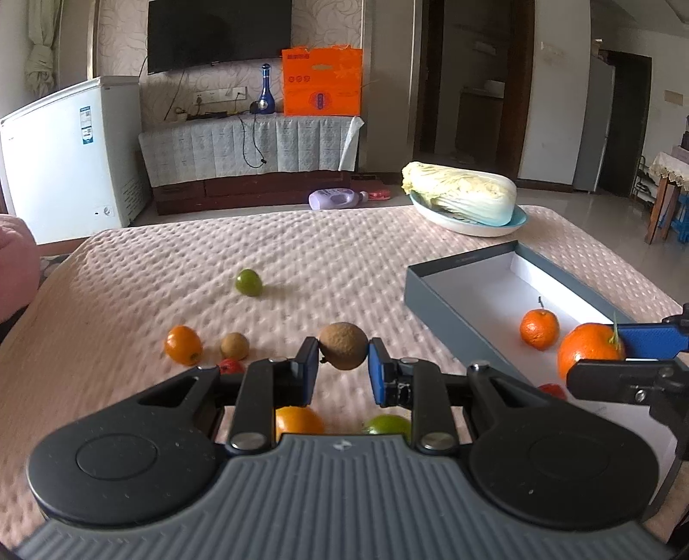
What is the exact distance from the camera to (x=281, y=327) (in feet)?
0.939

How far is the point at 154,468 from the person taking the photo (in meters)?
0.045

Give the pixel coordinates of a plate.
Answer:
(473, 224)

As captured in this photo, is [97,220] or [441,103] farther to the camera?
[441,103]

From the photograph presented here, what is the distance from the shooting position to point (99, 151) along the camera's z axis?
46.11 inches

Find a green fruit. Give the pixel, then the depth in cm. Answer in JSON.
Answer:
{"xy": [387, 423], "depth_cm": 18.1}

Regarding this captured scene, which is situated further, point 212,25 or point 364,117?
point 364,117

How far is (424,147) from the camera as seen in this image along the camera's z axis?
3269 millimetres

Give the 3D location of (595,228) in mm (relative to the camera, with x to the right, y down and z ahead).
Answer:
(1945, -327, 1912)

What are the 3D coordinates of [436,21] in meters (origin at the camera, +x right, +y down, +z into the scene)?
(0.972, -2.631, 2.537)

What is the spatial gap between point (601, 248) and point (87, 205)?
80.63 inches

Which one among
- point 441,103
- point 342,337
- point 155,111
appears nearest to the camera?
point 342,337

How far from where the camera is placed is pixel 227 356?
23.9 centimetres

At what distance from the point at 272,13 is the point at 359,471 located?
2.141 m

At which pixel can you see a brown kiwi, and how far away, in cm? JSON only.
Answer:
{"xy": [342, 344], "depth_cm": 14.9}

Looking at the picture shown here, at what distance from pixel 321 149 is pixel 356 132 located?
206 millimetres

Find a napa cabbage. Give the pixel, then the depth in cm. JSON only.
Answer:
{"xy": [458, 192], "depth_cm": 47.2}

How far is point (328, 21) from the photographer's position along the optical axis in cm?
158.6

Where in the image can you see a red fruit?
(231, 365)

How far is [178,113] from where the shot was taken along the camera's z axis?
1705 millimetres

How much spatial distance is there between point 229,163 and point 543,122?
8.162ft

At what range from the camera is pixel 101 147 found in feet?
3.826
